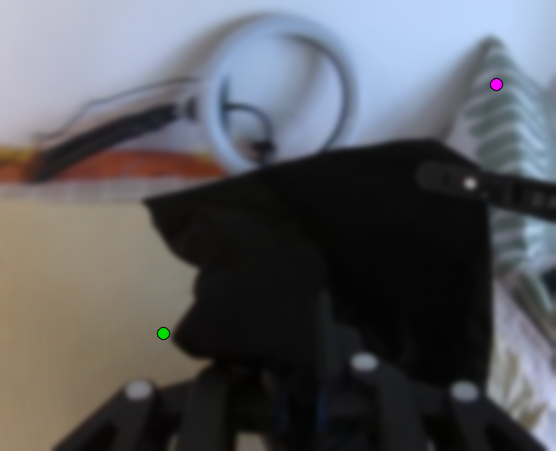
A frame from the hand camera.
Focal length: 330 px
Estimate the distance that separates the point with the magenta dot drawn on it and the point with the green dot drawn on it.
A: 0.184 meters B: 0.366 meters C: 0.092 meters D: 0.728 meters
D: 0.728 meters
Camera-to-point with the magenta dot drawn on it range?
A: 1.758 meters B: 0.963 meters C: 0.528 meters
C: 0.528 meters
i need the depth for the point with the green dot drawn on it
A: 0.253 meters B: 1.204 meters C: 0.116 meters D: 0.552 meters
A: 0.253 meters
